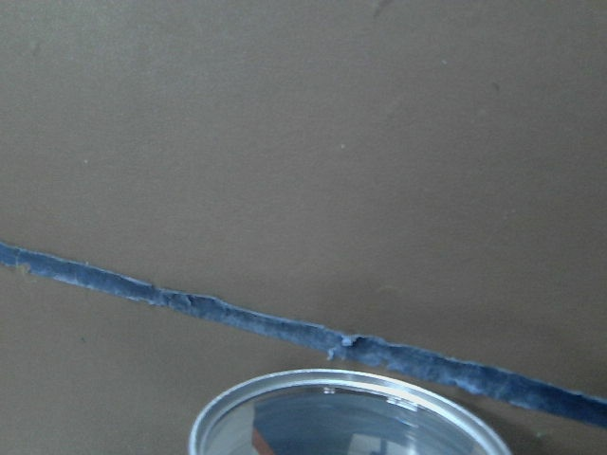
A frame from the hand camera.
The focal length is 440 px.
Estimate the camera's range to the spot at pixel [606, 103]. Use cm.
The camera is 11.9 cm from the spot at pixel [606, 103].

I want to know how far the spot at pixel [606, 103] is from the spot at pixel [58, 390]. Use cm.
I get 20.8 cm.

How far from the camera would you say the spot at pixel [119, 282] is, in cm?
It's 16.0 cm away.

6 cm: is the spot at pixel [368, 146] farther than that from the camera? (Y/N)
Y.

